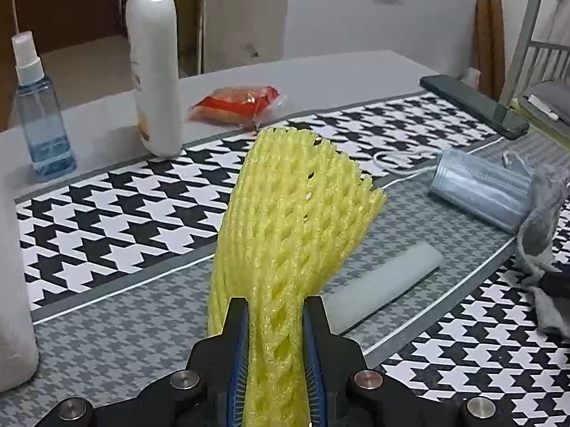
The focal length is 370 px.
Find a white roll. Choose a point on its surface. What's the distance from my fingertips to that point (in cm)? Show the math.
Where the fingertips would meet: at (273, 309), depth ≈ 13.1 cm
White roll: at (370, 292), depth ≈ 21.0 cm
Forward = object depth - fingertip depth = 21.0 - 13.1 = 7.9 cm
Right of the fingertips ≈ 5.6 cm
Down from the fingertips ≈ 1.2 cm
Straight-line distance = √(forward² + right² + down²) = √(7.9² + 5.6² + 1.2²) = 9.8 cm
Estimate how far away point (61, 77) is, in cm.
237.8
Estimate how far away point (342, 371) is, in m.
0.084
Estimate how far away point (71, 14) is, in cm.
279.3
